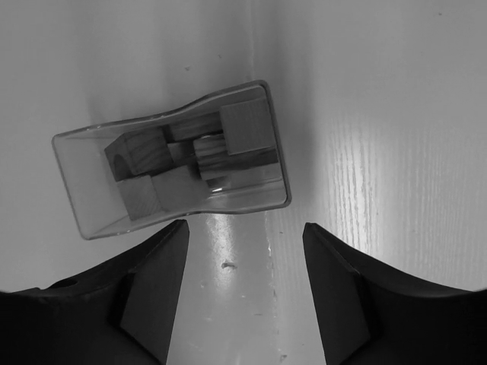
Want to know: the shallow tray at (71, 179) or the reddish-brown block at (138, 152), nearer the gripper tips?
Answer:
The reddish-brown block
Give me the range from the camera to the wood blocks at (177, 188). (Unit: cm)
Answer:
About 21.6cm
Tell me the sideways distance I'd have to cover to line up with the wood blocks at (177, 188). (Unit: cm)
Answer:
4.8cm to the left
